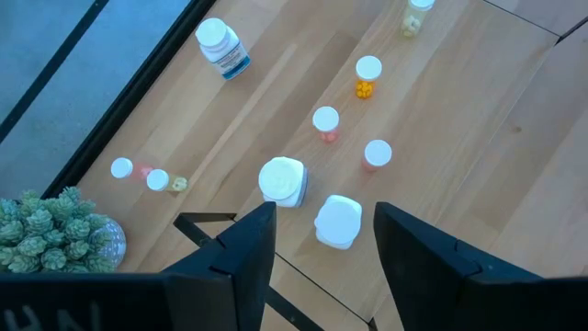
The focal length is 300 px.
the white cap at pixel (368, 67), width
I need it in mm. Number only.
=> 27
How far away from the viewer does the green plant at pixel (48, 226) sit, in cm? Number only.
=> 32
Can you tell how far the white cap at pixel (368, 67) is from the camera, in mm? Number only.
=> 313
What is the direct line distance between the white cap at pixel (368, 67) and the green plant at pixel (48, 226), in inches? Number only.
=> 15
